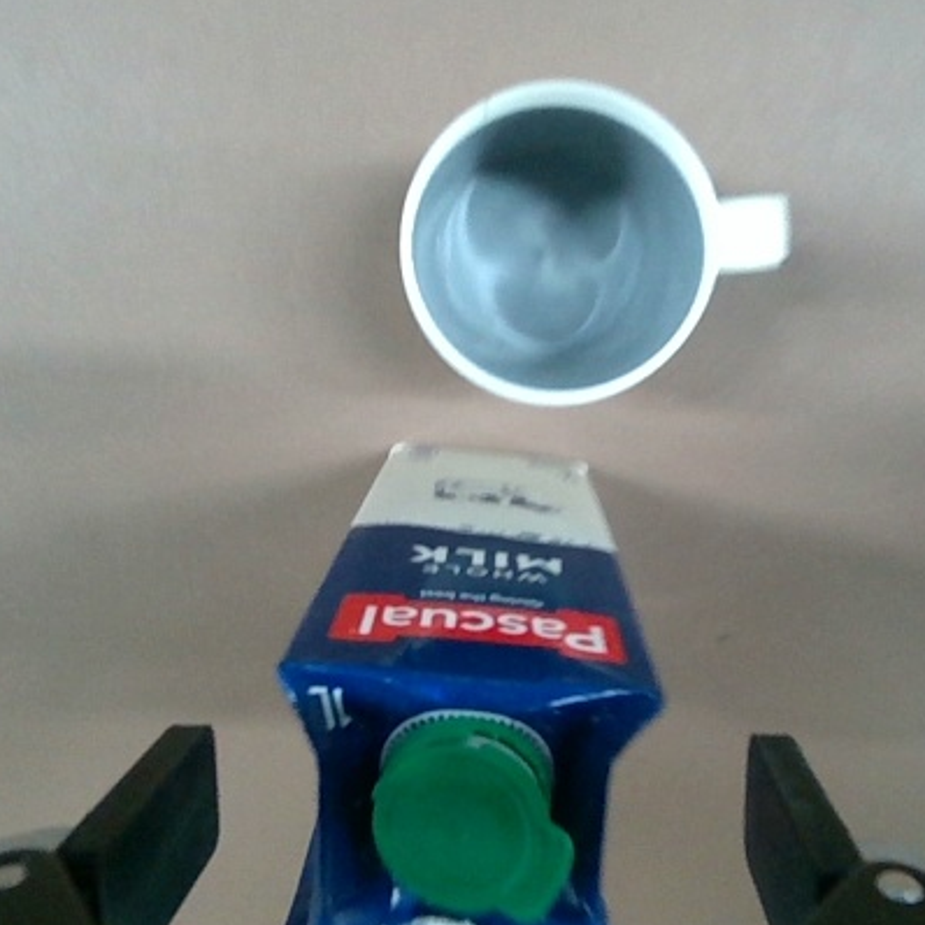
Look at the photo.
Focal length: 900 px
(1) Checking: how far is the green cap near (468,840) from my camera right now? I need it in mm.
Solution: 148 mm
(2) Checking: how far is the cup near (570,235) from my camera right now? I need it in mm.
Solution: 318 mm
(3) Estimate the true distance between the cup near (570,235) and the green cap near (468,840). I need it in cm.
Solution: 22.0 cm
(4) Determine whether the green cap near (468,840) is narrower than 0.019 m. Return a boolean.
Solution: False
